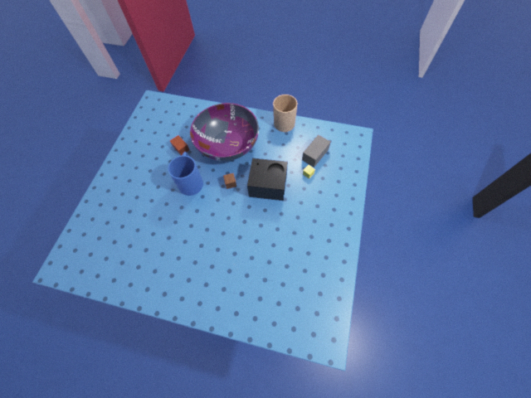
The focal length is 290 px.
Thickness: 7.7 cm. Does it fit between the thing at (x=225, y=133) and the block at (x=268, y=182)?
nope

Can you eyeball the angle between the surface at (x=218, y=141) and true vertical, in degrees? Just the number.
90

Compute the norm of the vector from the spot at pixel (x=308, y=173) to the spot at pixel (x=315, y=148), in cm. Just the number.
9.0

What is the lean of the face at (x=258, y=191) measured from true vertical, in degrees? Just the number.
0

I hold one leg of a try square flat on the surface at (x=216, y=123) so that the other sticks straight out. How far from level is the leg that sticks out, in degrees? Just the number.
53

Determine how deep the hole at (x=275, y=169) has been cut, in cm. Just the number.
1.2

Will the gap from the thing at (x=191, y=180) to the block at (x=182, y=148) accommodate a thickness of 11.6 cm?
nope

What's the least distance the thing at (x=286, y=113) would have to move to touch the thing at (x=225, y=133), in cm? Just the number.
6.5

